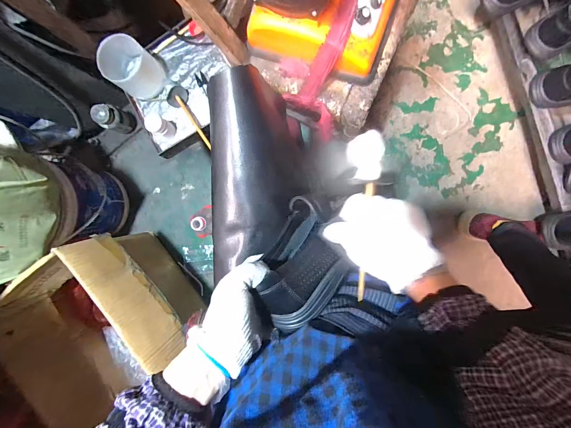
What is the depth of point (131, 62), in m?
0.470
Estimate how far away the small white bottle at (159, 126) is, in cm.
51.8
